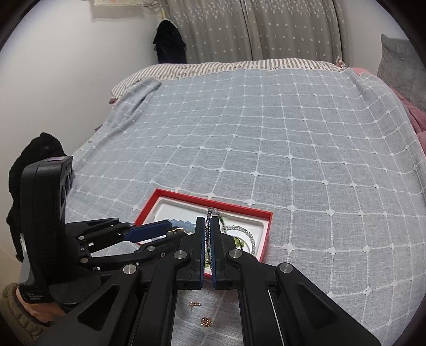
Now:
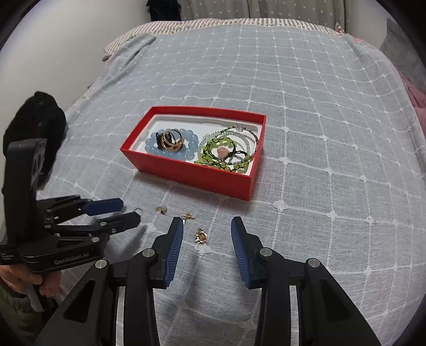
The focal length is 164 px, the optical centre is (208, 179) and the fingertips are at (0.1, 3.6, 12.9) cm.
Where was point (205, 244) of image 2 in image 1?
[210, 327]
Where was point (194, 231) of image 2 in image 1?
[200, 316]
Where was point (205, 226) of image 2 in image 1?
[210, 312]
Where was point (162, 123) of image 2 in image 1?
[167, 207]
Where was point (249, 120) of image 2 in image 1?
[255, 215]
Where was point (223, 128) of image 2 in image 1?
[230, 223]
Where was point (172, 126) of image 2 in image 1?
[177, 214]
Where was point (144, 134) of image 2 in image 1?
[151, 218]
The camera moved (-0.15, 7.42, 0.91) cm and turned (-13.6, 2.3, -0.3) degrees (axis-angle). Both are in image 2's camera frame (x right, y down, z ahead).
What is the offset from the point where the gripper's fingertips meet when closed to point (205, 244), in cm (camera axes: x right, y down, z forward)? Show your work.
In image 1: (210, 327)
Lens distortion: too large to triangulate
Estimated depth ≈ 17.1 cm
Right of the camera ≈ -0.3 cm
Down from the camera ≈ 7.2 cm
From the fingertips = (right, down, depth) - fingertips = (-0.3, 7.2, 17.1) - (0.1, 3.6, 12.9) = (-0.4, 3.6, 4.2) cm
Between the fingers? no
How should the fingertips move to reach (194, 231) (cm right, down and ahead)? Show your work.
In image 1: (200, 316)
Lens distortion: too large to triangulate
Estimated depth ≈ 18.2 cm
Right of the camera ≈ -1.6 cm
Down from the camera ≈ 6.0 cm
From the fingertips = (right, down, depth) - fingertips = (-1.6, 6.0, 18.2) - (0.1, 3.6, 12.9) = (-1.7, 2.4, 5.3) cm
Between the fingers? no
